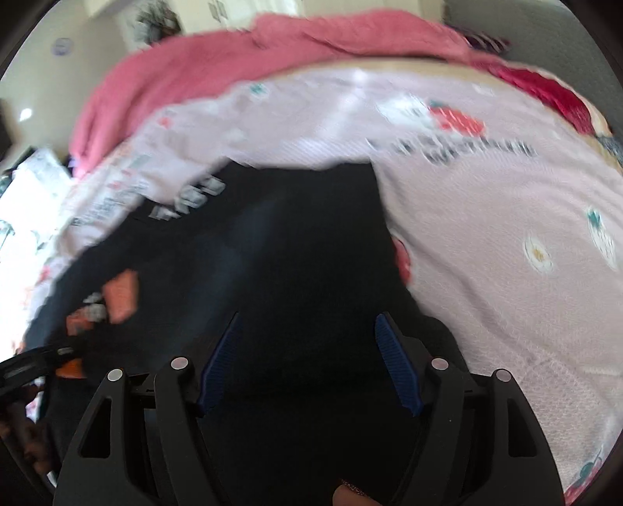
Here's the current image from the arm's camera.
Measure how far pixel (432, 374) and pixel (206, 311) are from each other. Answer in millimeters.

140 millimetres

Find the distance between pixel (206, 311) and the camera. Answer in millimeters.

151 millimetres

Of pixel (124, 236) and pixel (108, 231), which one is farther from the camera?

Pixel (108, 231)

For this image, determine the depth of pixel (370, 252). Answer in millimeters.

147 millimetres

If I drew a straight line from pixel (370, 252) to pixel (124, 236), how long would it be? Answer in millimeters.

274 millimetres

